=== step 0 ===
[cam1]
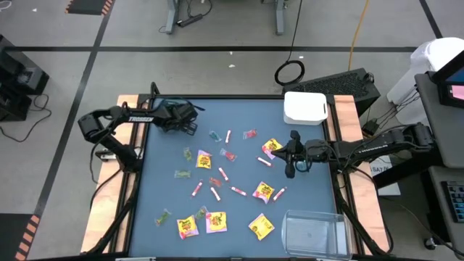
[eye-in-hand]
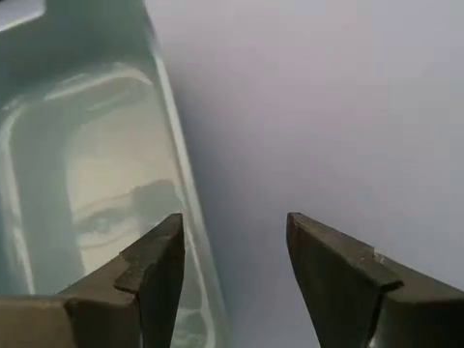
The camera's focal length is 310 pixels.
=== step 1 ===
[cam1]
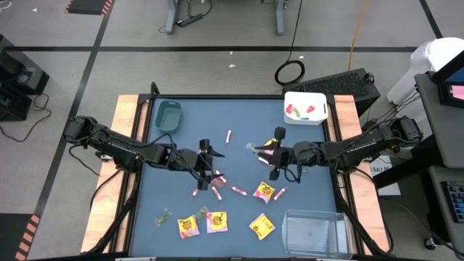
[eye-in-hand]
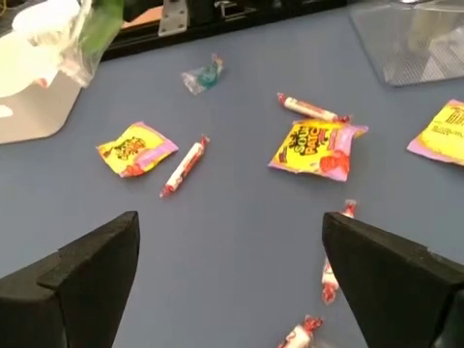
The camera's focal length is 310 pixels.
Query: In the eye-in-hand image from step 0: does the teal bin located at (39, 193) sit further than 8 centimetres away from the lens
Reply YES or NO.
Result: YES
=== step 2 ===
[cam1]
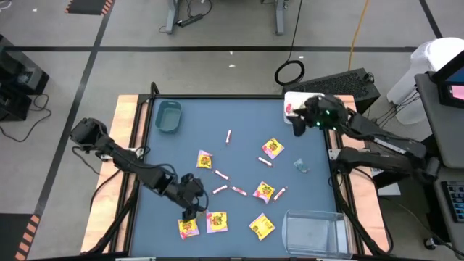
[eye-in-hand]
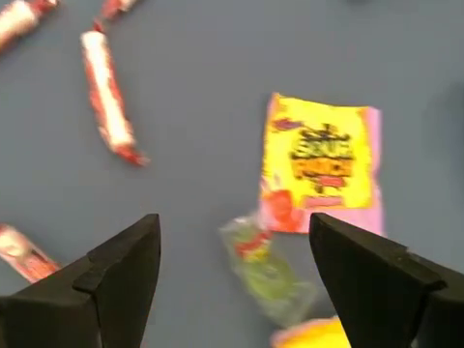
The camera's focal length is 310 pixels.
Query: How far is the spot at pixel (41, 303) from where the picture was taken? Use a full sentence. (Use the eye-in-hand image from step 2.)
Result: From the lens, the spot at pixel (41, 303) is about 4.2 centimetres away.
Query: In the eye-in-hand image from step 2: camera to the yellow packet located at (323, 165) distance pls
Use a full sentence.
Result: Seen from the camera, the yellow packet located at (323, 165) lies at a depth of 19.0 centimetres.
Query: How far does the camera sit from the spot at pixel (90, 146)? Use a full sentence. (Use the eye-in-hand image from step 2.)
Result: As far as I can tell, the spot at pixel (90, 146) is 15.2 centimetres from the camera.
